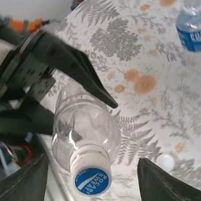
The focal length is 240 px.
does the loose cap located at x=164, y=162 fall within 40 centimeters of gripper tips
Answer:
Yep
